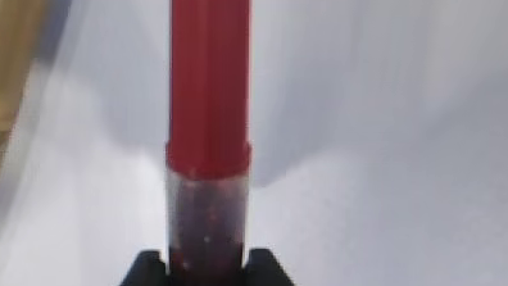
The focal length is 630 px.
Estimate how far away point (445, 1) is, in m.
0.132
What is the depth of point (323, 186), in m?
0.149
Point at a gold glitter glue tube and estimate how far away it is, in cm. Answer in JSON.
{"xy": [8, 22], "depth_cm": 12.4}
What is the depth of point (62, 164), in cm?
14.8
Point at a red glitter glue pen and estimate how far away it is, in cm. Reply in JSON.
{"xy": [208, 148], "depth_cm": 9.4}
